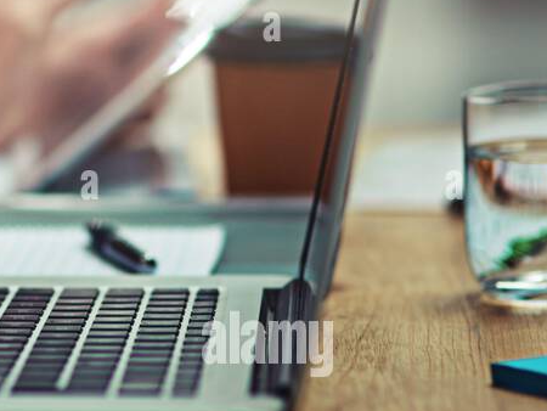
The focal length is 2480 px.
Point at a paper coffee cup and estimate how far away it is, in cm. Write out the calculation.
Position in the image: (274, 102)
Edges: (265, 193), (283, 20)
Size in pixels = √((283 - 265)² + (193 - 20)²) = 174 px
Actual size ≈ 9.0 cm
Distance = focal length · actual size / size in pixels = 2480 · 9.0 / 174 = 128.3 cm
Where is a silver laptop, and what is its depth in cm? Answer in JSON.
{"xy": [23, 317], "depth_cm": 94.0}
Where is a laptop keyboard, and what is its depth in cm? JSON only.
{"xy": [67, 341], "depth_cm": 90.2}
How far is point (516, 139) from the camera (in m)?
1.006
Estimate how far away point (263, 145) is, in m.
1.278
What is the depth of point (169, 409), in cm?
82.3
